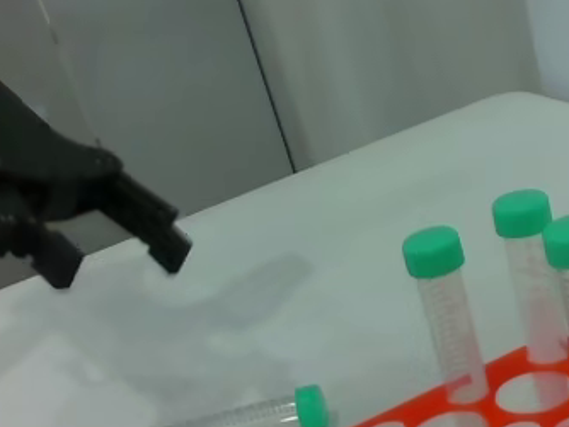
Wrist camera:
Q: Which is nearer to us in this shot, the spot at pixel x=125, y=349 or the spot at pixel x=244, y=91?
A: spot at pixel x=125, y=349
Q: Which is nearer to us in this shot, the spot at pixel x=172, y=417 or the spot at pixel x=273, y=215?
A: spot at pixel x=172, y=417
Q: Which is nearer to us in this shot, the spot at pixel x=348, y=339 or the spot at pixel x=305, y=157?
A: spot at pixel x=348, y=339
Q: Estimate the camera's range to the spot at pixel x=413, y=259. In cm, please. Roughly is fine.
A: 35
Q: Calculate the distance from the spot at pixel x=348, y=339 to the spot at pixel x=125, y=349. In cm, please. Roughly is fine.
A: 16
